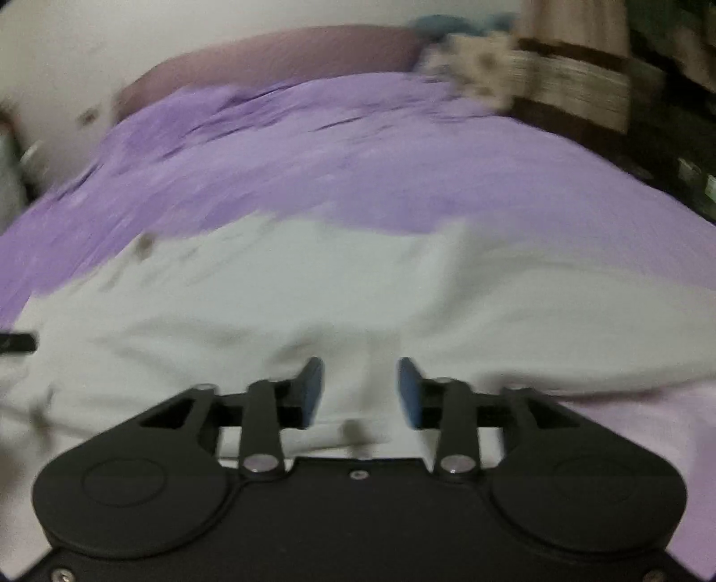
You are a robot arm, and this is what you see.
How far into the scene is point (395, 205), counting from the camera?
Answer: Its depth is about 41.1cm.
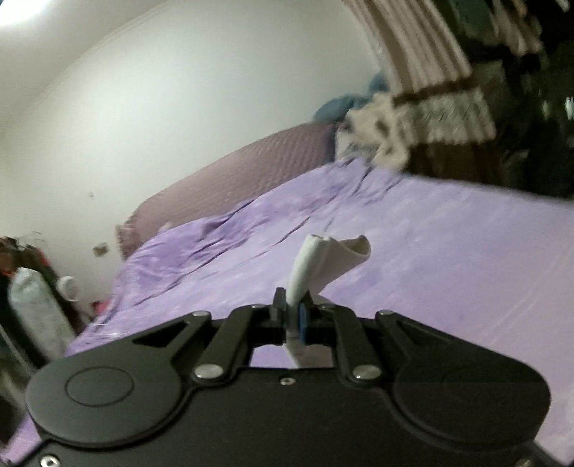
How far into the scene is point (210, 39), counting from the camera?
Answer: Its depth is about 173.3cm.
